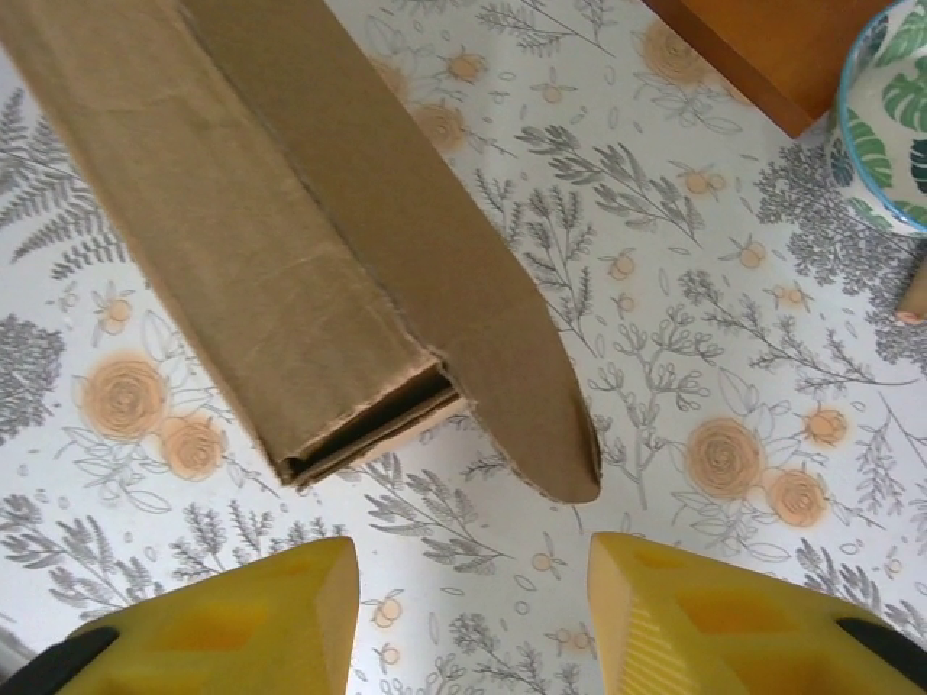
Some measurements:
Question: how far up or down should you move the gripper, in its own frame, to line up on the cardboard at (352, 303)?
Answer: up 3.2 centimeters

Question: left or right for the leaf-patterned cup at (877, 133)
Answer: right

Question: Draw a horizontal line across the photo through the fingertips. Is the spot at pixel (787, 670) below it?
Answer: yes

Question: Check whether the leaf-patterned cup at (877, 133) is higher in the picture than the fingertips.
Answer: yes

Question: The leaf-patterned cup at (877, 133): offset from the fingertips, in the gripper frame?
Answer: right 21.4 centimeters / up 4.9 centimeters / forward 24.0 centimeters

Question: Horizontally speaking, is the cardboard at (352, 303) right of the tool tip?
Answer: no

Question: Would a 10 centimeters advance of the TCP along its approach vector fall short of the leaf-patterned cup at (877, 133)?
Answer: yes

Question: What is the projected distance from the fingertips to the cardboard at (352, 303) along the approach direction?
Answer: roughly 3.7 centimeters

